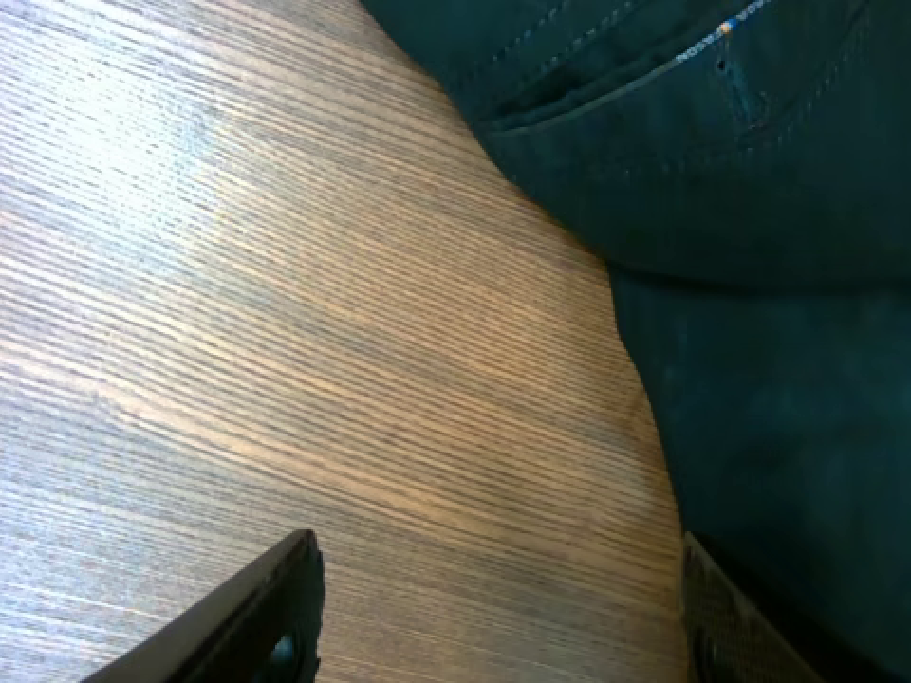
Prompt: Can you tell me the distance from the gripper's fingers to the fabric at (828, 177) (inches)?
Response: 4.6 in in a straight line.

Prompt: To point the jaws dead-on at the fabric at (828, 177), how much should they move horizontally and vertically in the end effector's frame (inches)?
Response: It's 3.0 in right and 1.7 in up in the gripper's frame.

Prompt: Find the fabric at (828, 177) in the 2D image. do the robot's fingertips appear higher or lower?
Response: The robot's fingertips are lower in the 2D image.

